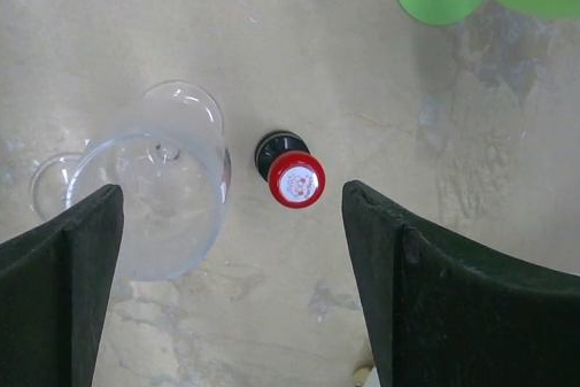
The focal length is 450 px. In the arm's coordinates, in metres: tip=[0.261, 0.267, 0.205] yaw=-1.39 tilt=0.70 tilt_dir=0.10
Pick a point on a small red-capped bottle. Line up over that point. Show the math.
Small red-capped bottle: pixel (292, 172)
Spot straight below the gripper: (215, 107)
Gap right in the picture ~ 0.045 m
Gap up in the picture ~ -0.031 m
Picture right, in the arm's axes = (cos(yaw), sin(yaw)) = (cos(-1.39), sin(-1.39)) = (0.180, -0.984)
Picture up, in the arm's axes = (-sin(yaw), cos(yaw)) = (0.984, 0.180)
Move = gap right * picture right + gap up * picture up = 0.045 * (0.180, -0.984) + (-0.031) * (0.984, 0.180) = (-0.022, -0.050) m
Target = tip + move = (0.261, 0.267) + (-0.022, -0.050) = (0.239, 0.217) m
Distance to move = sqrt((-0.022)**2 + (-0.050)**2) = 0.055 m
Lined up already (within 0.02 m)? 0.055 >= 0.02, so no
